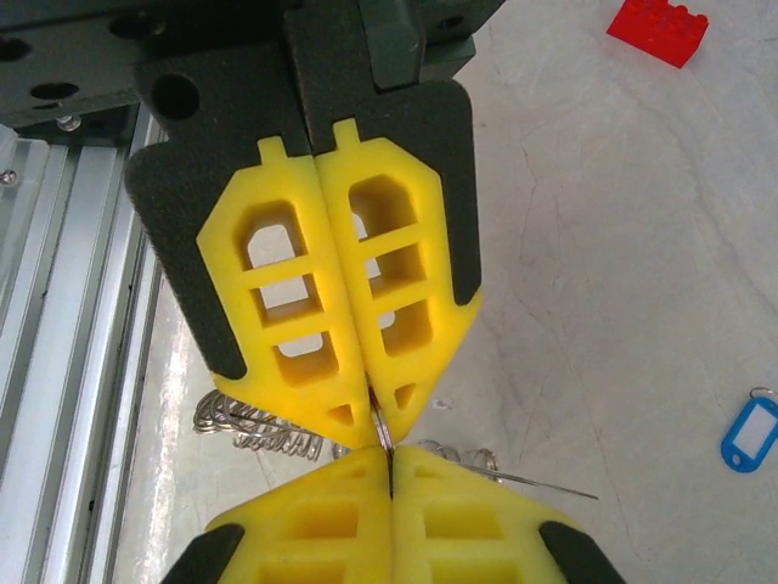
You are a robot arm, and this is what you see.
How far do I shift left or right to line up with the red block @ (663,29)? Right by 20.5 cm.
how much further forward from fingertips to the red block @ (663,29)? 33.6 cm.
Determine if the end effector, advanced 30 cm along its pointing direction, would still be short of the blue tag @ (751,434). No.
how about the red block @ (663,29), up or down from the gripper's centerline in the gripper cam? Up.
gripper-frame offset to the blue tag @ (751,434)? Right by 21.1 cm / down by 12.2 cm / forward by 14.3 cm.
